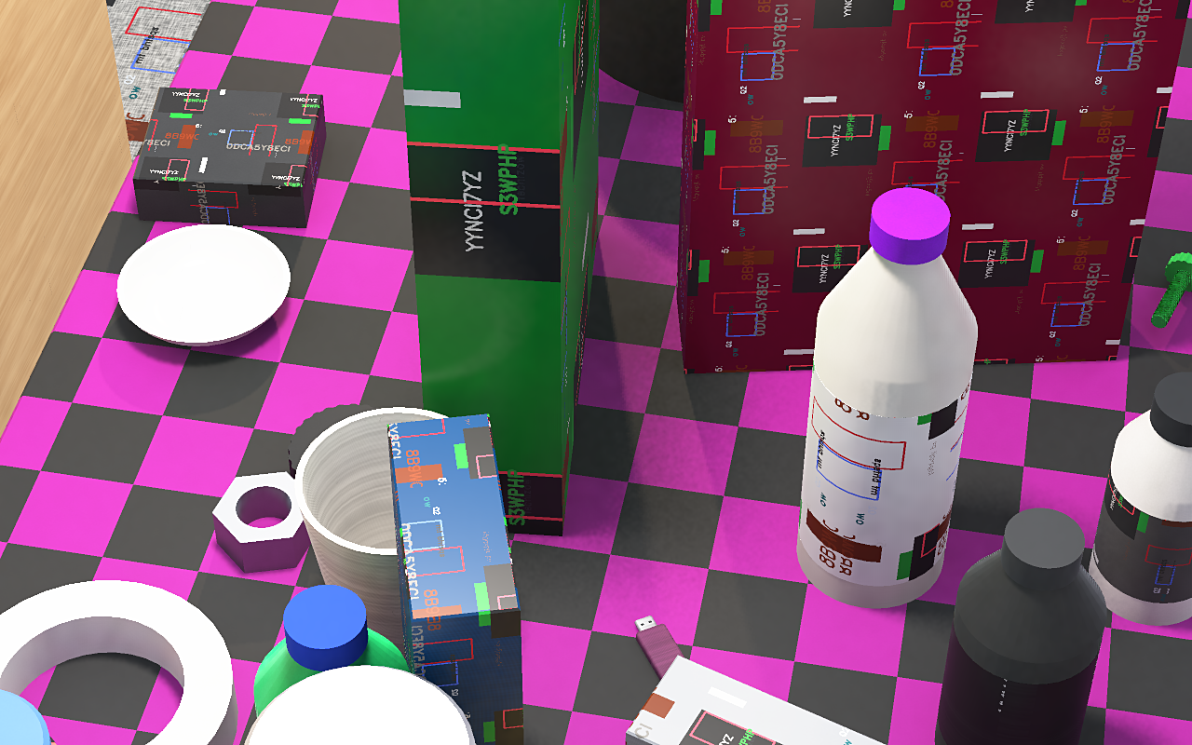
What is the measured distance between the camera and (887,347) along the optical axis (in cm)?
101.3

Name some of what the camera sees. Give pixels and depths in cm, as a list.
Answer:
- bolt [1175,288]: 123.7 cm
- bottle [887,412]: 102.9 cm

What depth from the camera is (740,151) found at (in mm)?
1118

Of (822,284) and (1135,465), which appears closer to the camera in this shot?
(1135,465)

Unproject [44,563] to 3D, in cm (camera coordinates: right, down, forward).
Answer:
(-24.0, 8.3, 113.1)

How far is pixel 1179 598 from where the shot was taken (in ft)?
3.601

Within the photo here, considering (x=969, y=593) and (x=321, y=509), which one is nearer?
(x=969, y=593)

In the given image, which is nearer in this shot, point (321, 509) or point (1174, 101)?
point (321, 509)

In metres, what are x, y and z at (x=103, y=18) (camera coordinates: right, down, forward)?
(-0.364, -0.262, 1.925)

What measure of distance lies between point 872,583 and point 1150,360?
0.684 ft

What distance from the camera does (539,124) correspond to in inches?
38.43

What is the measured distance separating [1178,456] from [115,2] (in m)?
1.593

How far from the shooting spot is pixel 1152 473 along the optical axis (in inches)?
41.55

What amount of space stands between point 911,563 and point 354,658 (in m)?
0.271

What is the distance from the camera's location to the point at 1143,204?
115.1 centimetres

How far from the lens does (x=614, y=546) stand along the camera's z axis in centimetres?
114.0

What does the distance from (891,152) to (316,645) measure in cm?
35.4

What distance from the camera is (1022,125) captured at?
1115 millimetres
